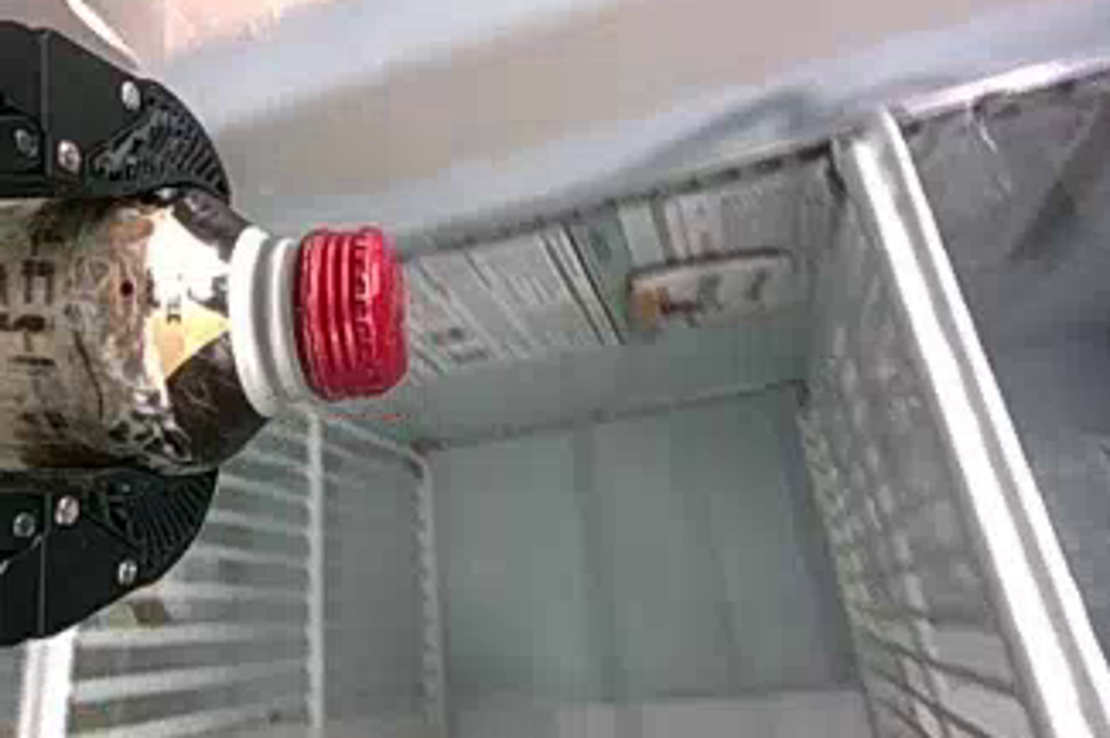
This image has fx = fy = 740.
As the crow flies, the bottle near (80, 333) to the red cap near (346, 288) is 1.9 in.
The red cap near (346, 288) is approximately 0.8 in in width.
In the real world, the longest dimension of the red cap near (346, 288) is about 1.2 in.
